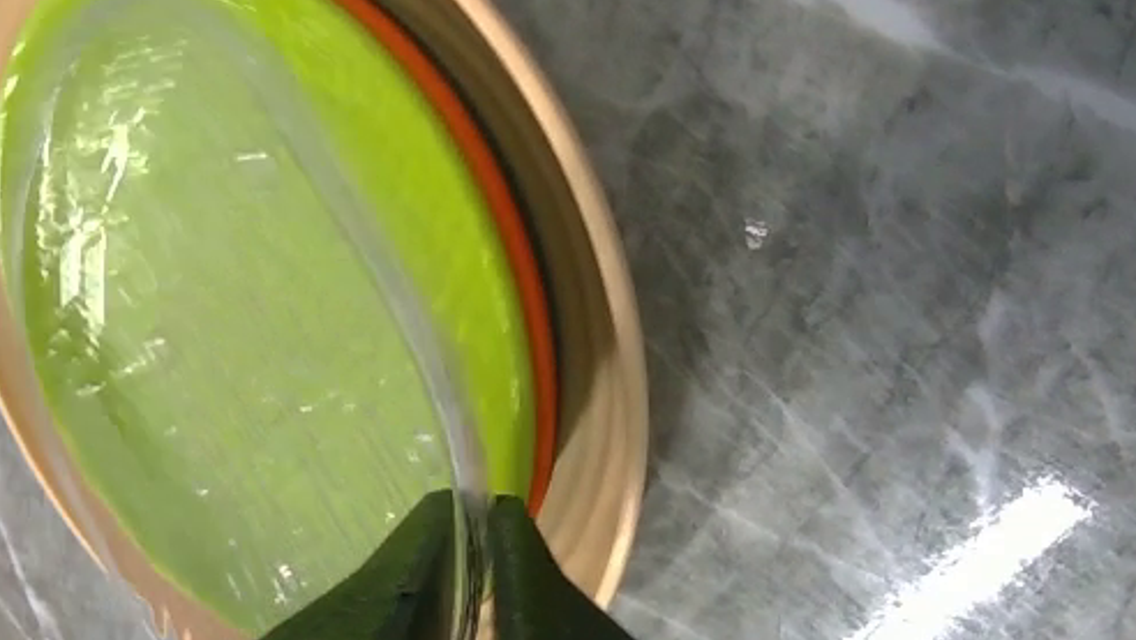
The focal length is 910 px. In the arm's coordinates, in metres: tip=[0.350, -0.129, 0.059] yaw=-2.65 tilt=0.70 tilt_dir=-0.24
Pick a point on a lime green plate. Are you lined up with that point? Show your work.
Lime green plate: pixel (259, 278)
Spot straight below the gripper: (472, 514)
Error right in the image: about -0.047 m
Error up in the image: about 0.032 m
Image right, in the arm's axes = (cos(yaw), sin(yaw)) = (cos(-2.65), sin(-2.65)) = (-0.882, -0.472)
Image up, in the arm's axes = (-sin(yaw), cos(yaw)) = (0.472, -0.882)
Move = error right * image right + error up * image up = -0.047 * (-0.882, -0.472) + 0.032 * (0.472, -0.882) = (0.057, -0.006) m
New position = tip + move = (0.350, -0.129) + (0.057, -0.006) = (0.407, -0.135) m
Length of the move = sqrt(0.057^2 + (-0.006)^2) = 0.057 m
Lined up (within 0.02 m)? 0.057 >= 0.02, so no
